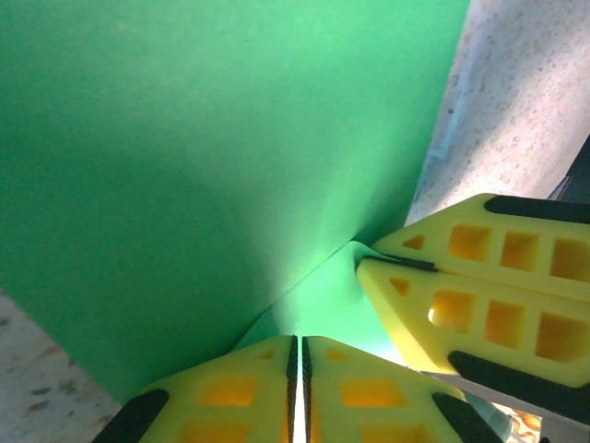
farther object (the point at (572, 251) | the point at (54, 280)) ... the point at (572, 251)
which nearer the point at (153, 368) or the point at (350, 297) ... the point at (153, 368)
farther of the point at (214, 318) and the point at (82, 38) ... the point at (214, 318)
